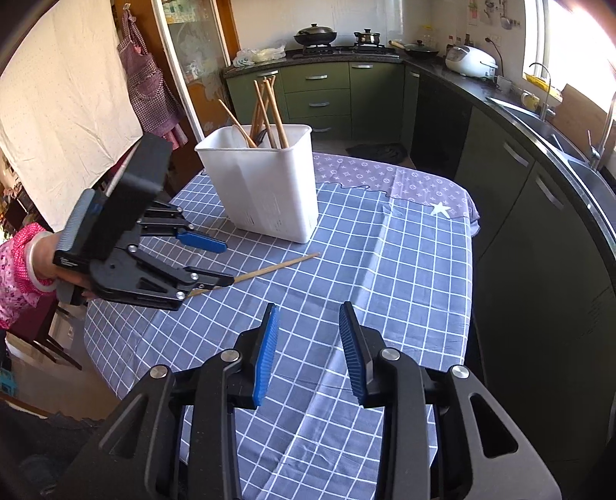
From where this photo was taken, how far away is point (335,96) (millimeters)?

I'd estimate 1417 mm.

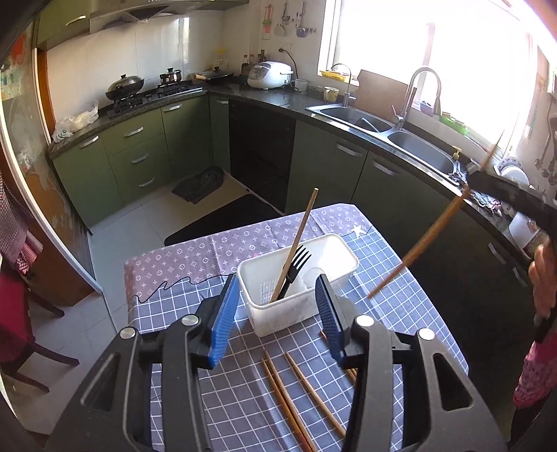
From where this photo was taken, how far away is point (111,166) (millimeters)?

I'd estimate 1134 mm.

